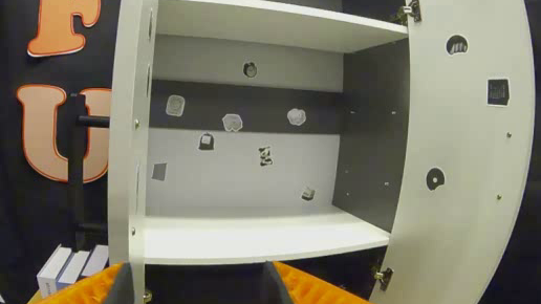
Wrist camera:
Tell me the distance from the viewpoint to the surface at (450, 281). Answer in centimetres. Its depth is about 44.9 centimetres.
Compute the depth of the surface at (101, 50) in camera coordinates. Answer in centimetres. Its depth is about 80.2 centimetres.
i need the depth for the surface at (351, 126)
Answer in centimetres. I'd say 77.1 centimetres.
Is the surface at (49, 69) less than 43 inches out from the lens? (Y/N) Y
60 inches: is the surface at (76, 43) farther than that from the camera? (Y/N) N
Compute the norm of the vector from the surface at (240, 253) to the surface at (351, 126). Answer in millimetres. Around 430 millimetres, point to point.
